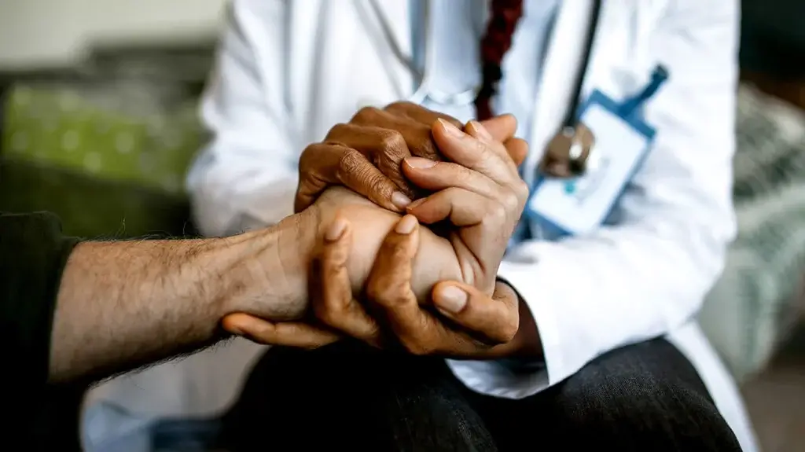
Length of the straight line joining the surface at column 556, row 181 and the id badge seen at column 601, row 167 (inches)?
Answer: ~1.3 in
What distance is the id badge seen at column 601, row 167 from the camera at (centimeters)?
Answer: ~71.1 cm
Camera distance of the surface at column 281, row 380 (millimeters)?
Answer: ~665 mm
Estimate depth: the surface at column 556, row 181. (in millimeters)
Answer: ~708 mm
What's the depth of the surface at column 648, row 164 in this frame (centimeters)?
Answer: ~72.4 cm
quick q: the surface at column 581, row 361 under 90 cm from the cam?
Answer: yep
